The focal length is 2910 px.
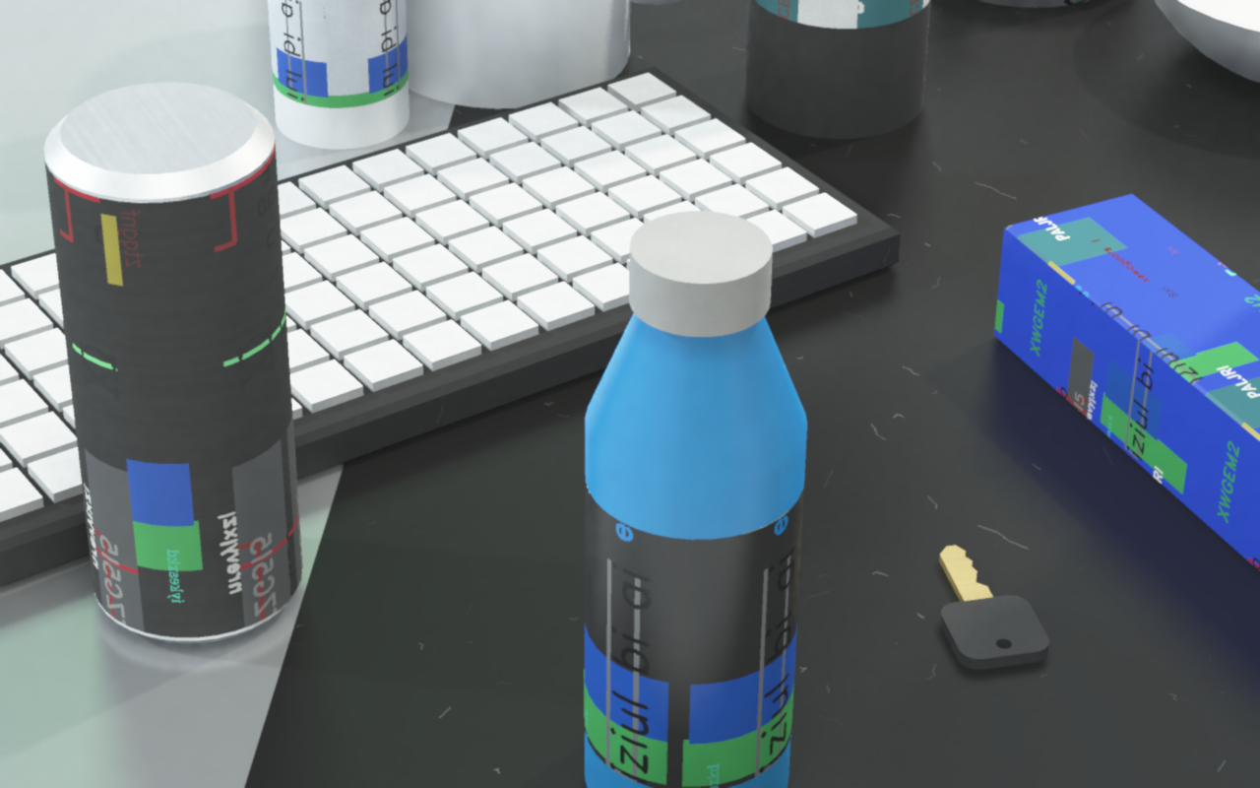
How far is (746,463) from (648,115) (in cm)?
33.2

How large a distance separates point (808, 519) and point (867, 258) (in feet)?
0.41

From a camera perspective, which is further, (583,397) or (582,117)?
(582,117)

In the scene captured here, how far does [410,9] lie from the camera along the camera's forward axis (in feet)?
3.15

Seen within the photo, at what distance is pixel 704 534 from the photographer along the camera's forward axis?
621 millimetres

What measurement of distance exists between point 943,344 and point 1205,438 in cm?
10.6

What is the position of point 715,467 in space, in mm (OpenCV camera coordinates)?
(18, 15, 613)

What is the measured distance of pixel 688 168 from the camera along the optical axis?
89.9 centimetres

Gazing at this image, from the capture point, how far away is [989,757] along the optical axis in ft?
2.28

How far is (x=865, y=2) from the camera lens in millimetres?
925

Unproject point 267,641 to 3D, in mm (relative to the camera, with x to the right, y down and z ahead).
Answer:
(-91, 62, 729)

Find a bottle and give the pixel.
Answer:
(693, 521)

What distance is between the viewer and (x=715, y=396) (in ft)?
2.00

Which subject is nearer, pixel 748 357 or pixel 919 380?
pixel 748 357

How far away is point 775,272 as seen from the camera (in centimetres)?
85.5

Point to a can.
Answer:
[178, 357]

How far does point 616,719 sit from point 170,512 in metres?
0.12

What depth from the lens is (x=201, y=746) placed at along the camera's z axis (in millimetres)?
696

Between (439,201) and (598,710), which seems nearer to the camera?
(598,710)
